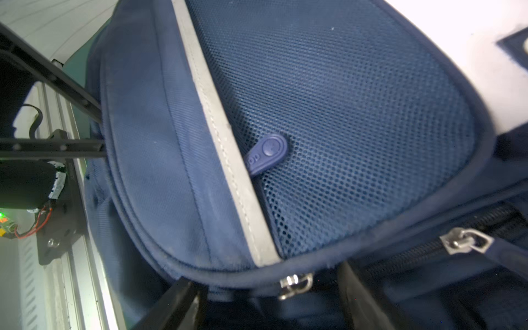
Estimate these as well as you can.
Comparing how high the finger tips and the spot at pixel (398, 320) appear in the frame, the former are higher.
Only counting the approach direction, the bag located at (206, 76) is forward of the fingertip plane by 4.0 cm.
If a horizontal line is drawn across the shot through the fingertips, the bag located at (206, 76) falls above it.
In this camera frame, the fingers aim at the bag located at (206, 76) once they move up.
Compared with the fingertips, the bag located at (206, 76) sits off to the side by 3.0 cm to the left.
